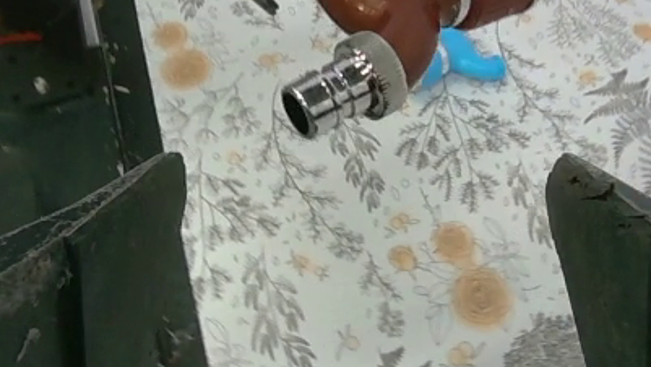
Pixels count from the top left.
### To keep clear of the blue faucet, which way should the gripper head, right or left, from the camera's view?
left

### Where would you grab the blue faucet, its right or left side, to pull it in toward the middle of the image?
left

